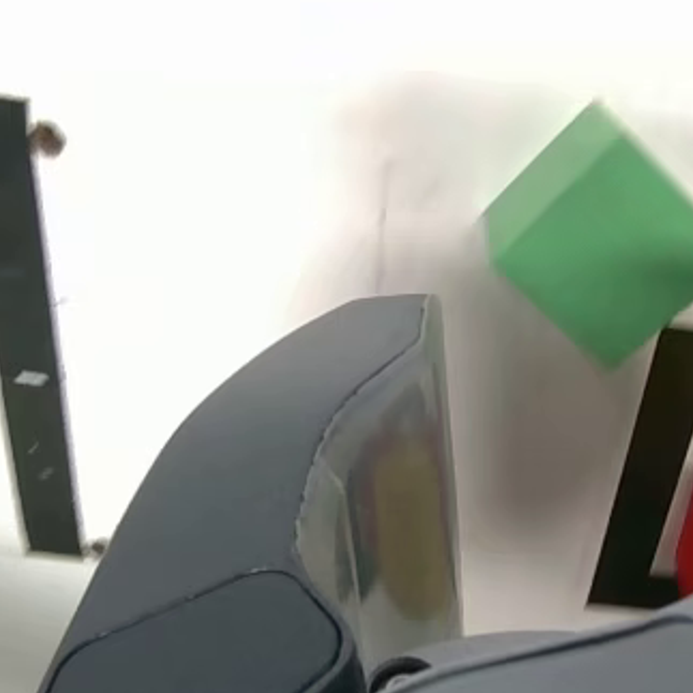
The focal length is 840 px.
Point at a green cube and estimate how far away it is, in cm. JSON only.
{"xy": [593, 230], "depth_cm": 18.0}
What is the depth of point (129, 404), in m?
0.251
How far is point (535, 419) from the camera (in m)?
0.250
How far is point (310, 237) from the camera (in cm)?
22.4
